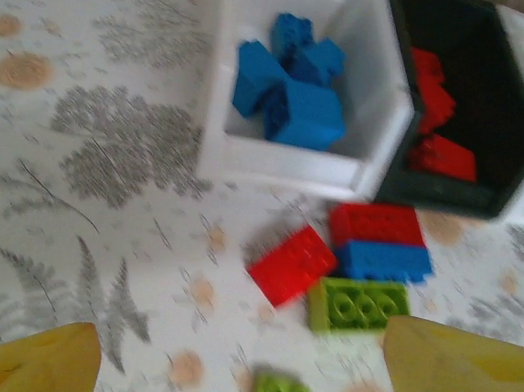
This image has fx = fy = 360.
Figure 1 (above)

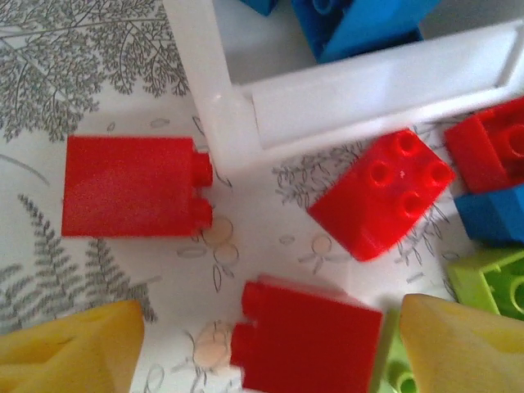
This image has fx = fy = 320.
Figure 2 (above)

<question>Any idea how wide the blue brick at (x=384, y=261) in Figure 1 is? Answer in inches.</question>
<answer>approx. 0.9 in</answer>
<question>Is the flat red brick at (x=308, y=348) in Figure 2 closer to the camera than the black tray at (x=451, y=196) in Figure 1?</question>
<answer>yep</answer>
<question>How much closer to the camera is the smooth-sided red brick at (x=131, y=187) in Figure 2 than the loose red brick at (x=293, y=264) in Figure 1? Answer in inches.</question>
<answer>4.7 in</answer>
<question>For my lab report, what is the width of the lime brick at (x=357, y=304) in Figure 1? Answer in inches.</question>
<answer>approx. 1.2 in</answer>
